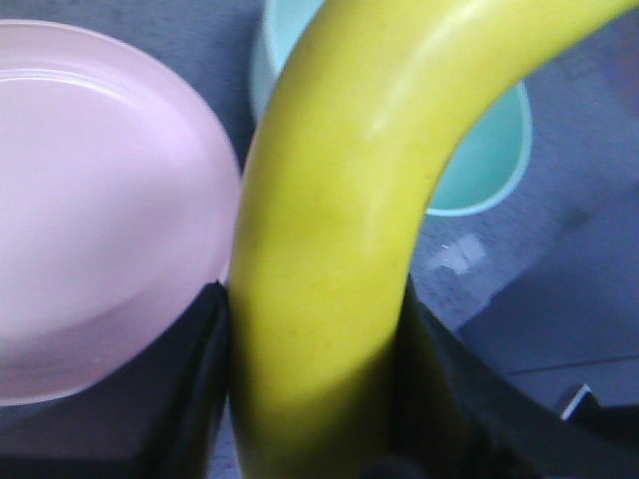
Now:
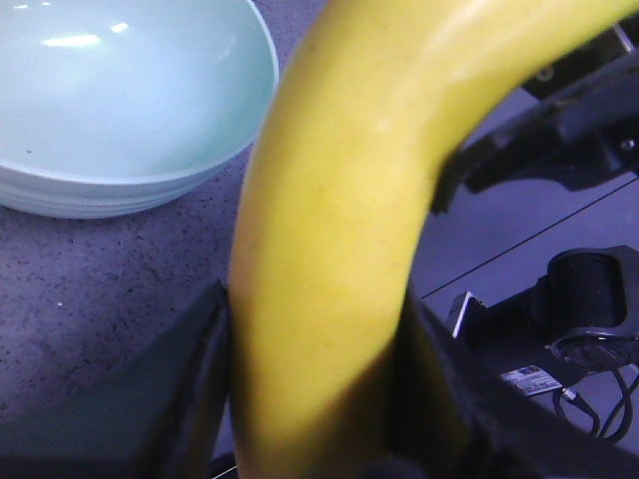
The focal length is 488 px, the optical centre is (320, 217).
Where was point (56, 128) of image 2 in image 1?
hidden
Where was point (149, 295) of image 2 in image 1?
hidden
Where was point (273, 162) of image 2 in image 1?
moved
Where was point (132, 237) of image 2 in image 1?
hidden
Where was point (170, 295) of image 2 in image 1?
hidden
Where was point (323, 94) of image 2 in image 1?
moved
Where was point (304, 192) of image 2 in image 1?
moved
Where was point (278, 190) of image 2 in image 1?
moved
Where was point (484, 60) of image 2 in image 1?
moved
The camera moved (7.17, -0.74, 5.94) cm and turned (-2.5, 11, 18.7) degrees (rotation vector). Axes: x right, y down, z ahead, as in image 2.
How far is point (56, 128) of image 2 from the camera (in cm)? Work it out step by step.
Same point in image 1: hidden, so can't triangulate
Estimated depth ≈ 29.3 cm
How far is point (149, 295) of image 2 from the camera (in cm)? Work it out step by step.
Same point in image 1: hidden, so can't triangulate
Estimated depth ≈ 27.8 cm
